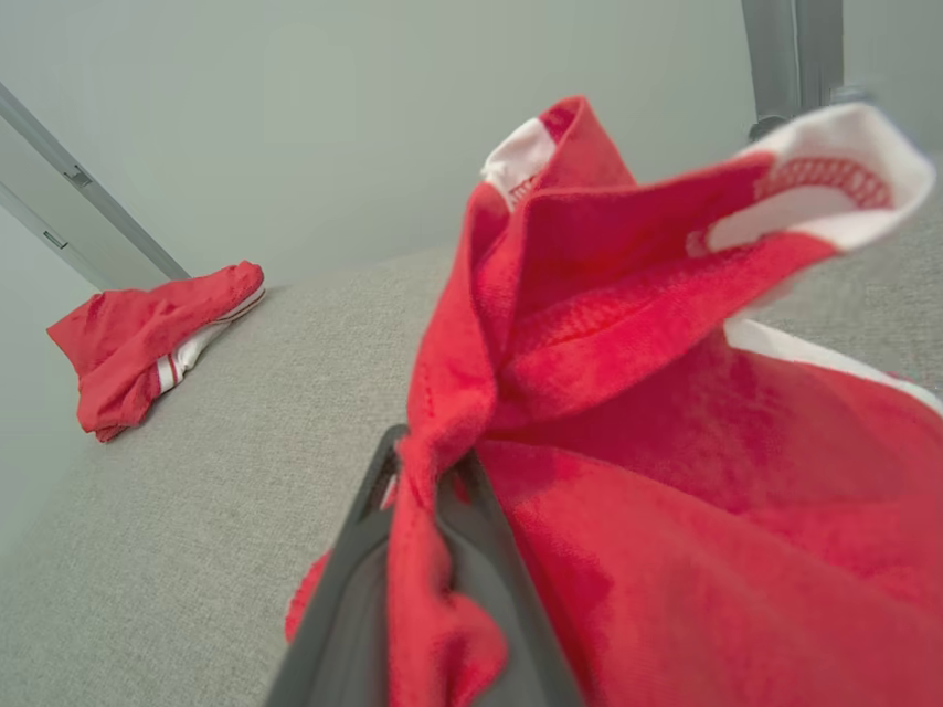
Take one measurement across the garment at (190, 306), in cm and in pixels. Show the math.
Physical size ≈ 19.2 cm
Edge pixels: (78, 386), (251, 263)
Apparent size = √((251 - 78)² + (386 - 263)²) = 212 px
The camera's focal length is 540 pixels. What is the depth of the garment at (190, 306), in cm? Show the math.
Distance from the camera = focal length × physical size / apparent size = 540 × 19.2 / 212 = 48.9 cm
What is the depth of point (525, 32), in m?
0.53
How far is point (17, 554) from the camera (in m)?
0.44
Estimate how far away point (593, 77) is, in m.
0.54
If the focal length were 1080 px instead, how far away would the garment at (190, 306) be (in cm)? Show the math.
Distance from the camera = focal length × physical size / apparent size = 1080 × 19.2 / 212 = 97.8 cm
